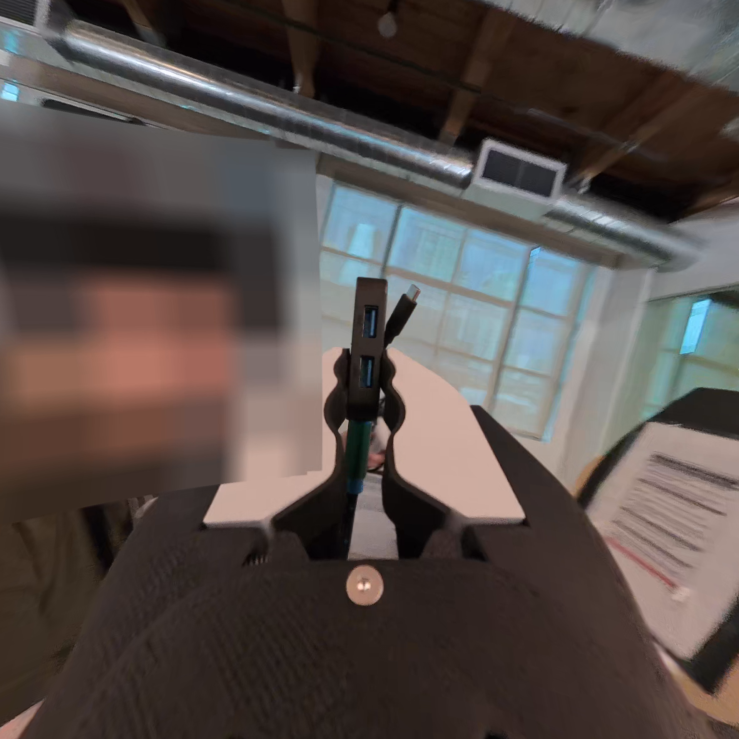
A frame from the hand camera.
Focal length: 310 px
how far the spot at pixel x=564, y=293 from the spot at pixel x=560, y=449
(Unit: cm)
173.8cm

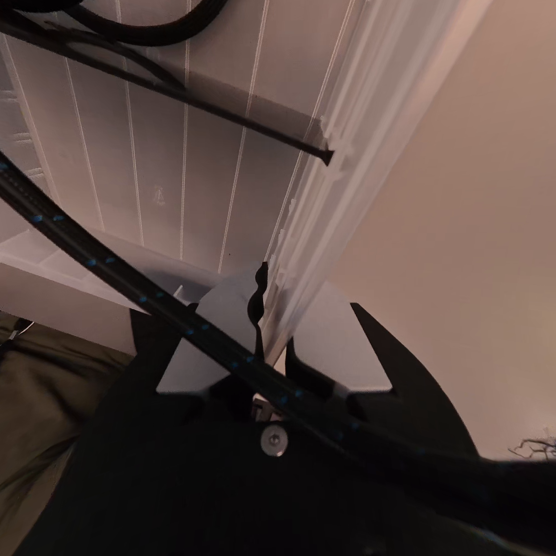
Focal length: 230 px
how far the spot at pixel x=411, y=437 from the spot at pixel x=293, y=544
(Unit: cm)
3.3cm

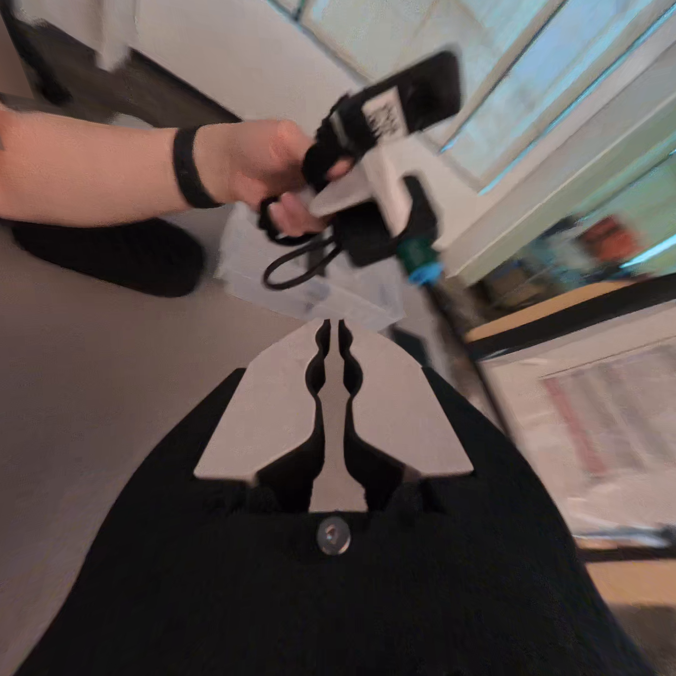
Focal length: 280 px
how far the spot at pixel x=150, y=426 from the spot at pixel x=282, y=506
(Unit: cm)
15.9cm

